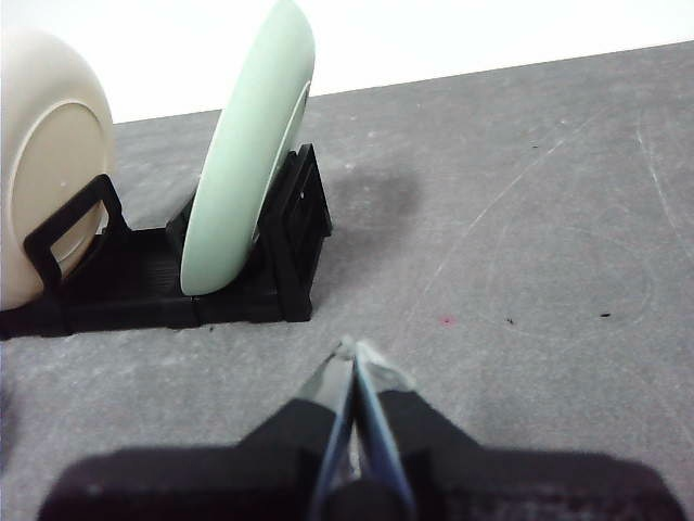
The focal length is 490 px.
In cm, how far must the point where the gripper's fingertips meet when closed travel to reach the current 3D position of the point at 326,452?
5.3

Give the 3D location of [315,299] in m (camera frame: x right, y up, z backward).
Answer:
(-0.029, -0.029, -0.352)

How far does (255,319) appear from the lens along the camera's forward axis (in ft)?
1.109

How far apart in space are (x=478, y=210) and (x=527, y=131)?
16.5 centimetres

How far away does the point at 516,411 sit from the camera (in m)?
0.247

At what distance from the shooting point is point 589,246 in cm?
34.3

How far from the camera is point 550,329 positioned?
11.31 inches

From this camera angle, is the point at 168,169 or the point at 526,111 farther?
the point at 168,169

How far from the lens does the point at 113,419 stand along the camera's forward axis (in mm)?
289

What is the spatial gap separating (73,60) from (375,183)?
10.52 inches

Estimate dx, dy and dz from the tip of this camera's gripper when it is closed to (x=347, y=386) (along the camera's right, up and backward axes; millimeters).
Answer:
(-2, -1, 30)

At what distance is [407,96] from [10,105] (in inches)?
19.91

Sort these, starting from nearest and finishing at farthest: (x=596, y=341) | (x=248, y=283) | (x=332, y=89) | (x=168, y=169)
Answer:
1. (x=596, y=341)
2. (x=248, y=283)
3. (x=168, y=169)
4. (x=332, y=89)

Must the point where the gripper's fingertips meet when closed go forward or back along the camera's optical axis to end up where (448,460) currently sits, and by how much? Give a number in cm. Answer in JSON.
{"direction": "back", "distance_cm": 7.7}

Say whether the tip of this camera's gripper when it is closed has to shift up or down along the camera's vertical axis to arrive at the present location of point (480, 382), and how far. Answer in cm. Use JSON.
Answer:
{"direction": "down", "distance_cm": 4.1}

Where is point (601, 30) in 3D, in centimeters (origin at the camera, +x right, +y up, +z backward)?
(33.2, 30.8, -66.3)

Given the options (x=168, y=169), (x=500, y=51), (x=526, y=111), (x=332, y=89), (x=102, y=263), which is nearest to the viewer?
(x=102, y=263)

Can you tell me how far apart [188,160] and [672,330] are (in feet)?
1.843

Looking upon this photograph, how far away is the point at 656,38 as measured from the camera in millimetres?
660

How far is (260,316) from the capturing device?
1.103 feet

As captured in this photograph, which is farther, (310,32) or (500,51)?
(500,51)

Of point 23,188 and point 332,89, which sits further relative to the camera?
point 332,89

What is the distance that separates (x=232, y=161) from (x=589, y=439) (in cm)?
21.4

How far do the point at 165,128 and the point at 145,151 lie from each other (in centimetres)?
9.3

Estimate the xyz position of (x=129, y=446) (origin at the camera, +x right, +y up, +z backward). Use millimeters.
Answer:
(-125, -103, -271)

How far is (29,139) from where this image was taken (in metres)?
0.305

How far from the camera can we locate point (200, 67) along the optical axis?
0.769m
